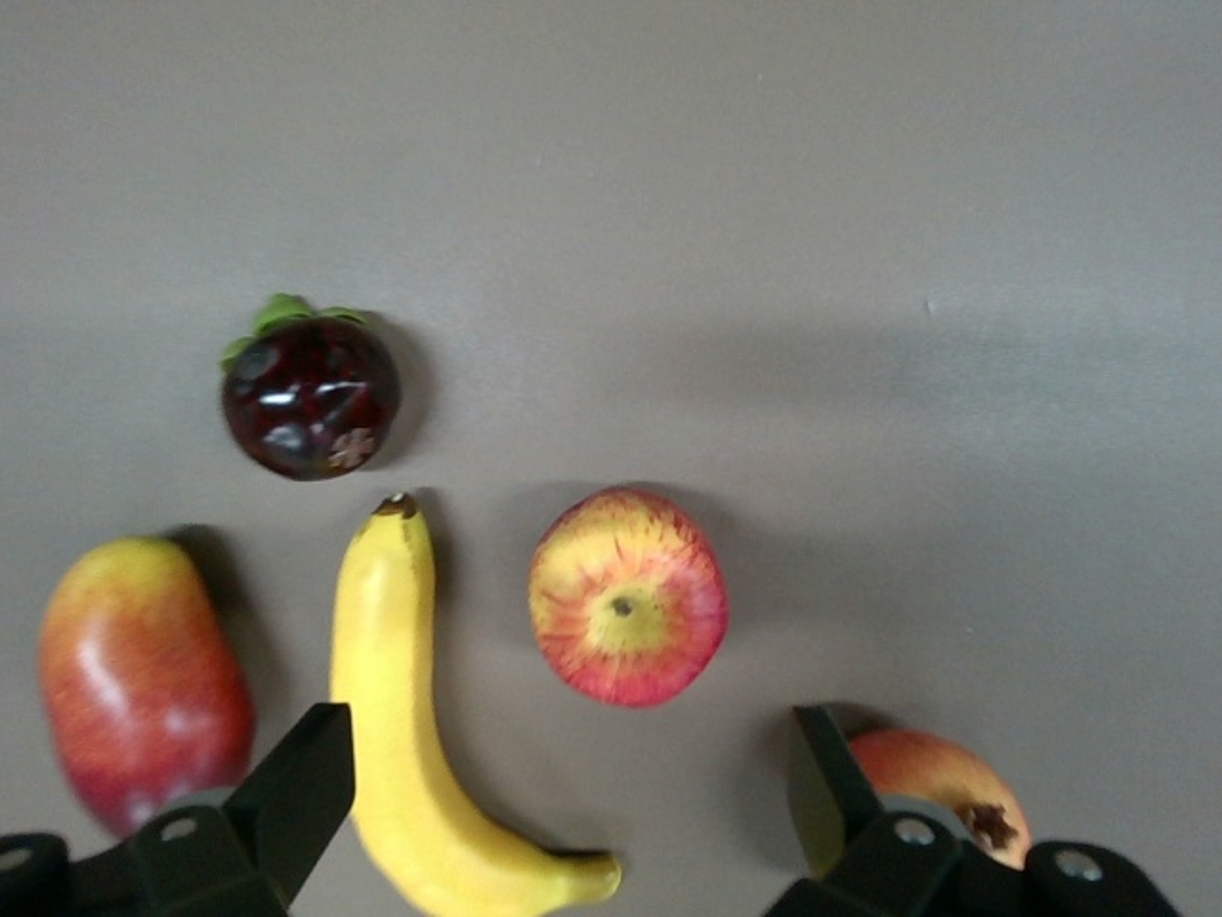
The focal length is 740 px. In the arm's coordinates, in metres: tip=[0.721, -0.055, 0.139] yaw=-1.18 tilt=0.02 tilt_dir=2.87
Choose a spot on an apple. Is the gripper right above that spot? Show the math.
Apple: pixel (631, 610)
Where the gripper would land: (588, 631)
Error right in the picture ≈ 0.014 m
Error up in the picture ≈ 0.006 m
Picture right, in the arm's axes = (cos(yaw), sin(yaw)) = (cos(-1.18), sin(-1.18)) = (0.381, -0.925)
Picture up, in the arm's axes = (-sin(yaw), cos(yaw)) = (0.925, 0.381)
Move = error right × picture right + error up × picture up = 0.014 × (0.381, -0.925) + 0.006 × (0.925, 0.381) = (0.011, -0.011) m
New position = tip + move = (0.721, -0.055) + (0.011, -0.011) = (0.732, -0.066) m
Length of the move = √(0.011² + (-0.011)²) = 0.016 m
Lined up (within 0.02 m)? 0.016 < 0.02, so yes
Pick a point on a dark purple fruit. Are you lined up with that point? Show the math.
Dark purple fruit: pixel (312, 383)
Where the gripper would land: (588, 631)
Error right in the picture ≈ -0.091 m
Error up in the picture ≈ 0.083 m
Picture right, in the arm's axes = (cos(yaw), sin(yaw)) = (cos(-1.18), sin(-1.18)) = (0.381, -0.925)
Picture up, in the arm's axes = (-sin(yaw), cos(yaw)) = (0.925, 0.381)
Move = error right × picture right + error up × picture up = -0.091 × (0.381, -0.925) + 0.083 × (0.925, 0.381) = (0.042, 0.116) m
New position = tip + move = (0.721, -0.055) + (0.042, 0.116) = (0.763, 0.061) m
Length of the move = √(0.042² + 0.116²) = 0.123 m
Lined up (within 0.02 m)? 0.123 ≥ 0.02, so no
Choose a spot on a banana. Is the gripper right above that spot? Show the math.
Banana: pixel (451, 860)
Where the gripper would land: (588, 631)
Error right in the picture ≈ -0.058 m
Error up in the picture ≈ -0.105 m
Picture right, in the arm's axes = (cos(yaw), sin(yaw)) = (cos(-1.18), sin(-1.18)) = (0.381, -0.925)
Picture up, in the arm's axes = (-sin(yaw), cos(yaw)) = (0.925, 0.381)
Move = error right × picture right + error up × picture up = -0.058 × (0.381, -0.925) + (-0.105) × (0.925, 0.381) = (-0.119, 0.014) m
New position = tip + move = (0.721, -0.055) + (-0.119, 0.014) = (0.602, -0.041) m
Length of the move = √((-0.119)² + 0.014²) = 0.120 m
Lined up (within 0.02 m)? 0.120 ≥ 0.02, so no
